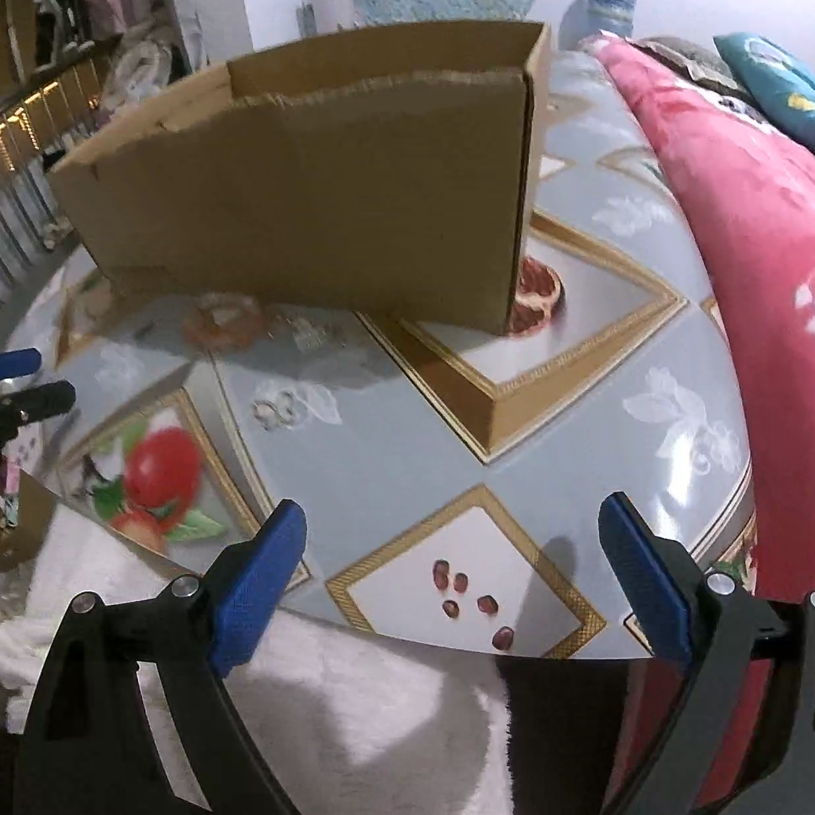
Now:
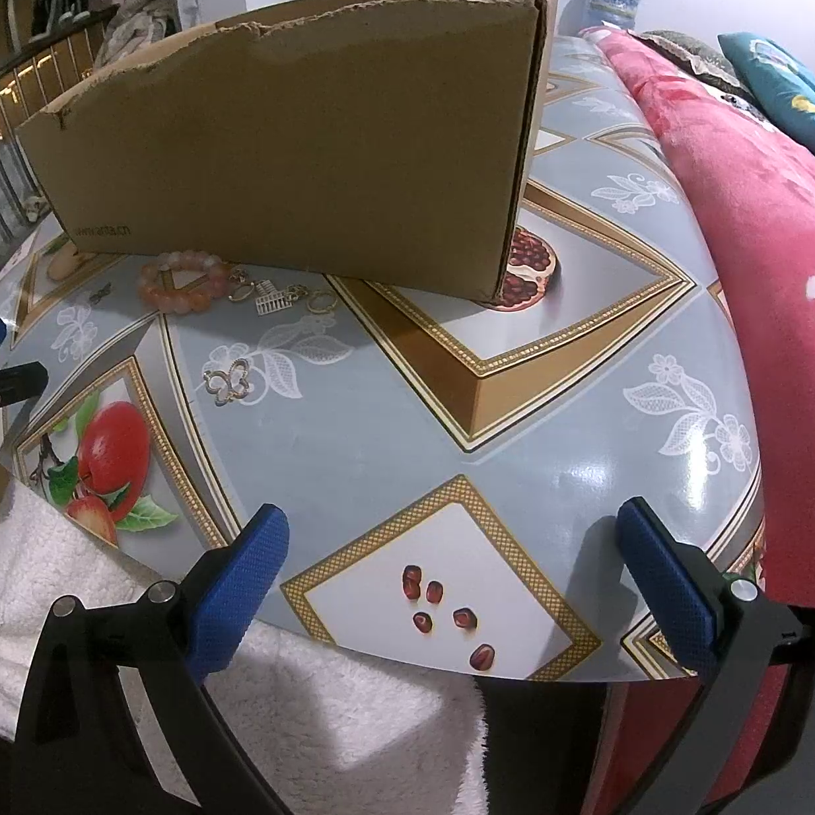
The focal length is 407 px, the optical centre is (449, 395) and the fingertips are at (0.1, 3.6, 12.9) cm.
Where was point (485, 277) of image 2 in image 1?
[496, 311]
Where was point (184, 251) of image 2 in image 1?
[222, 292]
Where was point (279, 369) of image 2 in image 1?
[320, 398]
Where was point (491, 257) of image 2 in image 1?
[501, 294]
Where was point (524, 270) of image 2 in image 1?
[532, 298]
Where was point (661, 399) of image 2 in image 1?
[656, 408]
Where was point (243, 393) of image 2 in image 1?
[289, 419]
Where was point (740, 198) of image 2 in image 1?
[734, 211]
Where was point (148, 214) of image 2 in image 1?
[182, 256]
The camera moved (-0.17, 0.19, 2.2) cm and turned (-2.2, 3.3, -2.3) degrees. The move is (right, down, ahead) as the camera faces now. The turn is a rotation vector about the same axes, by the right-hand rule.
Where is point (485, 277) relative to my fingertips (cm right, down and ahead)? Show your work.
Same point in image 1: (496, 311)
Lens distortion: too large to triangulate
Depth by eye ≈ 14.7 cm
Right of the camera = (x - centre x) × depth / focal length = (485 - 449) × 14.7 / 407 = 1.3 cm
Down from the camera = (y - centre y) × depth / focal length = (277 - 395) × 14.7 / 407 = -4.3 cm
Offset = (right, down, depth) - fingertips = (1.3, -4.3, 14.7) - (0.1, 3.6, 12.9) = (1.2, -7.9, 1.8) cm
Would the fingertips close on that exact spot? no
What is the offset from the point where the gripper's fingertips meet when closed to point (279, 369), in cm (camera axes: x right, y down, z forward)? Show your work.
Same point in image 1: (320, 398)
Lens distortion: too large to triangulate
Depth by eye ≈ 14.0 cm
Right of the camera ≈ -6.2 cm
Down from the camera ≈ -0.9 cm
Offset = (right, down, depth) - fingertips = (-6.2, -0.9, 14.0) - (0.1, 3.6, 12.9) = (-6.3, -4.5, 1.1) cm
Would the fingertips close on that exact spot? no
